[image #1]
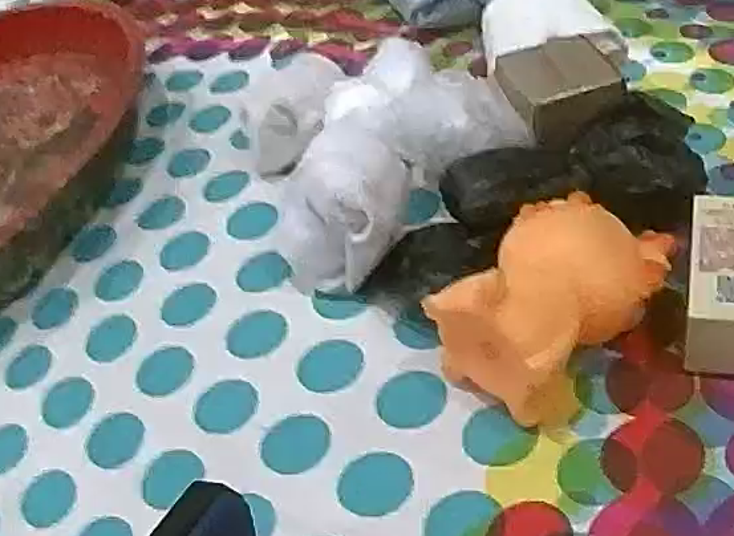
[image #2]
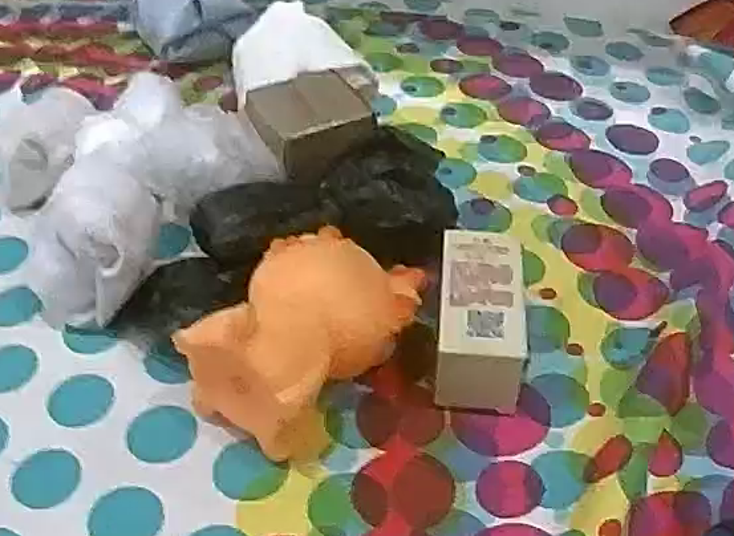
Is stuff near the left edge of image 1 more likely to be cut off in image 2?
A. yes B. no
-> A
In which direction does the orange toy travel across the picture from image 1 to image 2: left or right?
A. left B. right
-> A
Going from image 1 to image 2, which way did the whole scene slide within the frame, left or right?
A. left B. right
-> A
